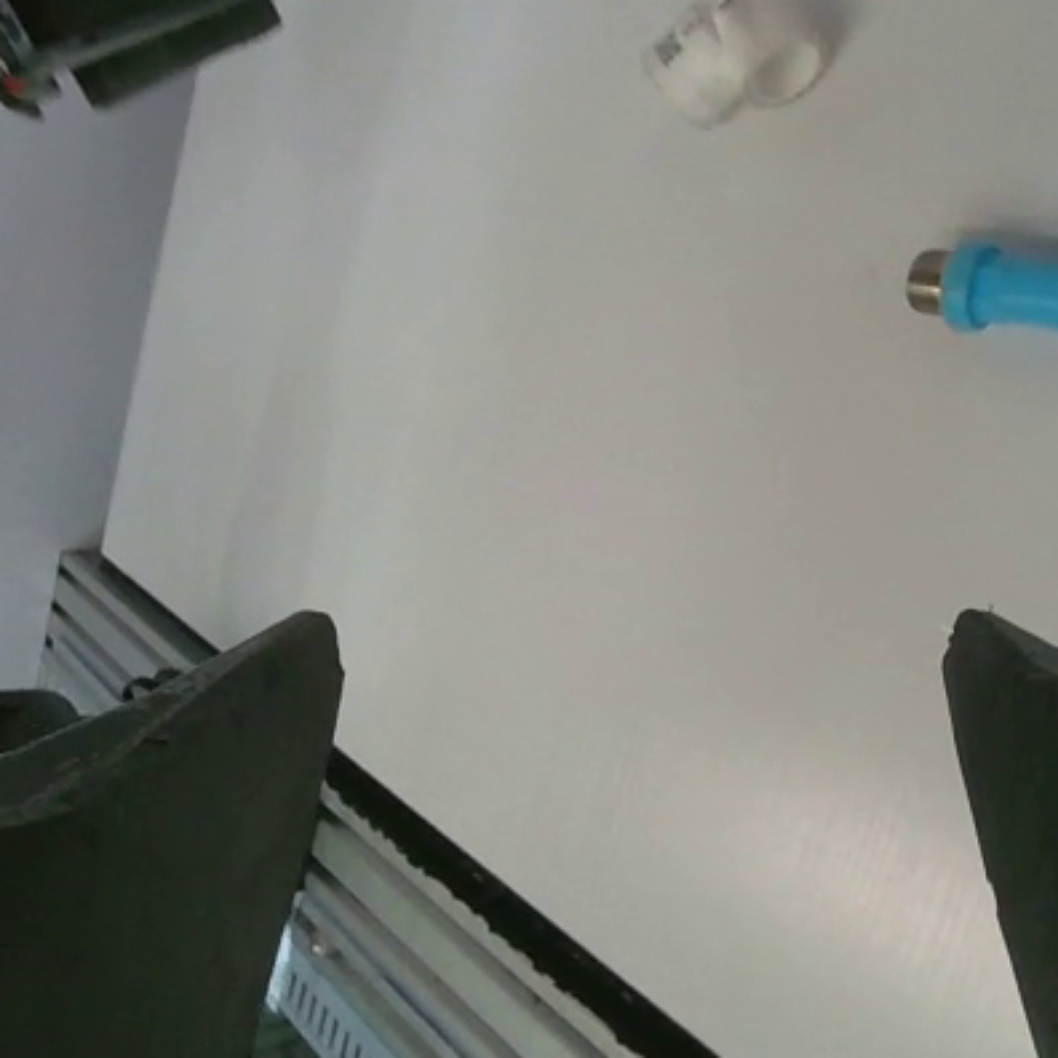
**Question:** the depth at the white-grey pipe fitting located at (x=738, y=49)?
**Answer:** 14.6 inches

